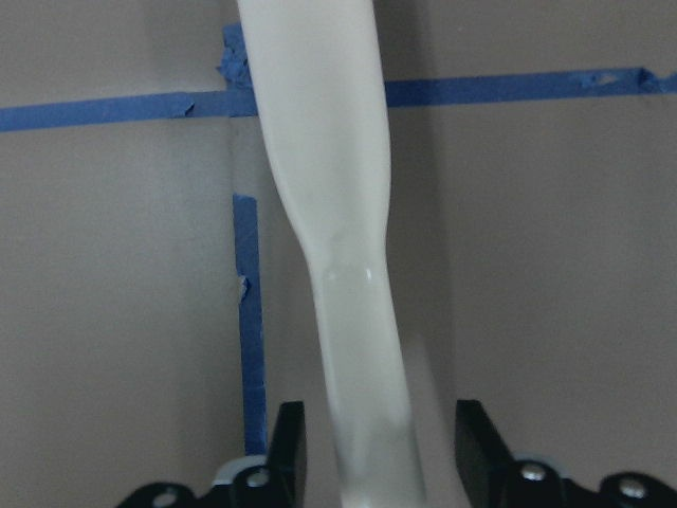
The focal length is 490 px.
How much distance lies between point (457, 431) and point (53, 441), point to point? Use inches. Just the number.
7.5
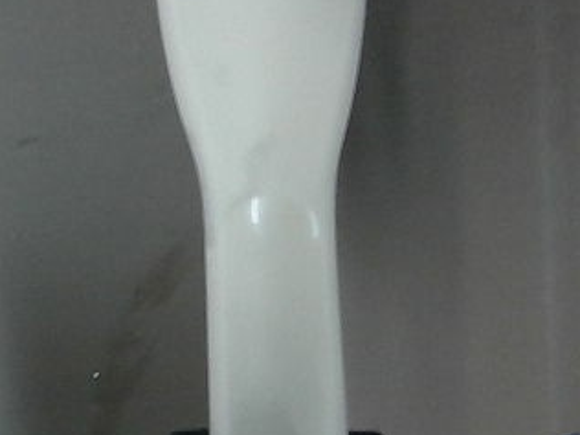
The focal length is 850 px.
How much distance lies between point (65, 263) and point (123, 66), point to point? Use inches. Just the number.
2.9
